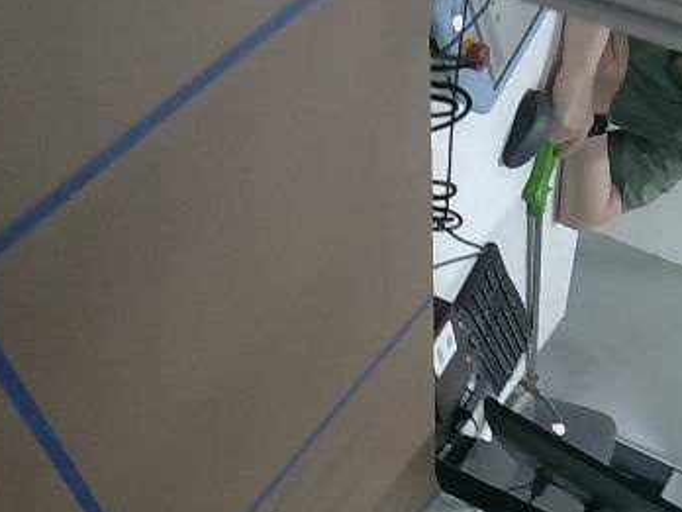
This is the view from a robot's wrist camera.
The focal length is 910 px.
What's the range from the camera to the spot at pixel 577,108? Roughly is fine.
1.25 meters

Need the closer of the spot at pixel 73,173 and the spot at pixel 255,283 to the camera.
The spot at pixel 73,173

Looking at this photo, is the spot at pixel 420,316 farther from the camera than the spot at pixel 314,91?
Yes

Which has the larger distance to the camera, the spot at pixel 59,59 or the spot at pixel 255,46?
The spot at pixel 255,46

